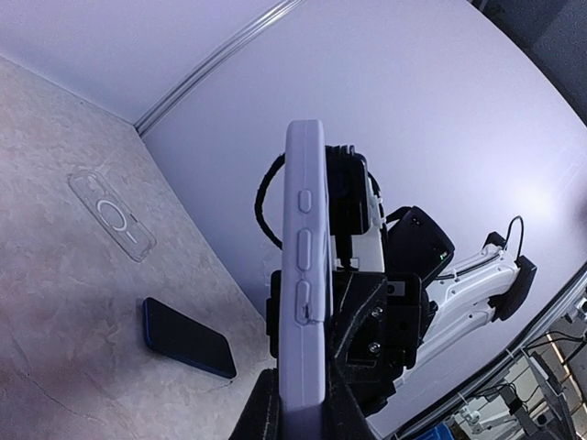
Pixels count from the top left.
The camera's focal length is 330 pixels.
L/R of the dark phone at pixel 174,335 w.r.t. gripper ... left
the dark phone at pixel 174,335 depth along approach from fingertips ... 186 mm
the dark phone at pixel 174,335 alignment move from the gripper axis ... left 138 mm; down 180 mm
